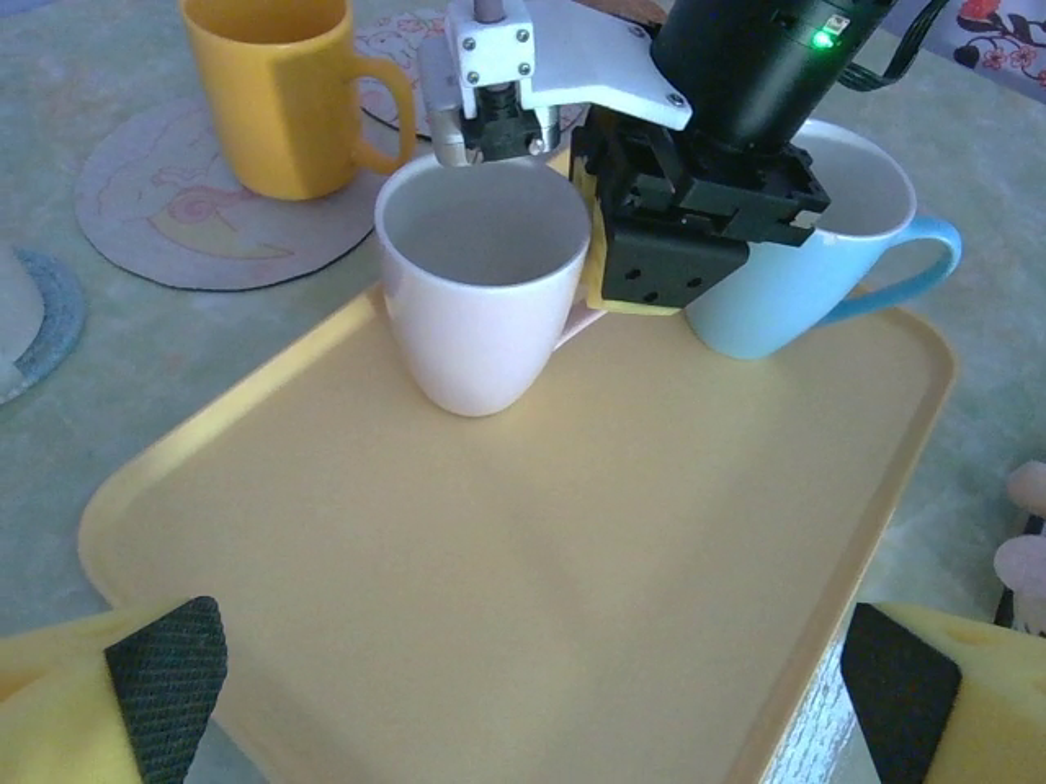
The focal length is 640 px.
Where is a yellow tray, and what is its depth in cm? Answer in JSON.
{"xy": [590, 583], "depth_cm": 27.4}
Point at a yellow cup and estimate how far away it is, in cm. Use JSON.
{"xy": [278, 64], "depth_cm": 30.1}
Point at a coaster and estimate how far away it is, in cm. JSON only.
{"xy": [165, 211], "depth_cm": 36.3}
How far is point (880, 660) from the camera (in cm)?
8.9
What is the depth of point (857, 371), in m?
0.358
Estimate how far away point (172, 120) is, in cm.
40.7
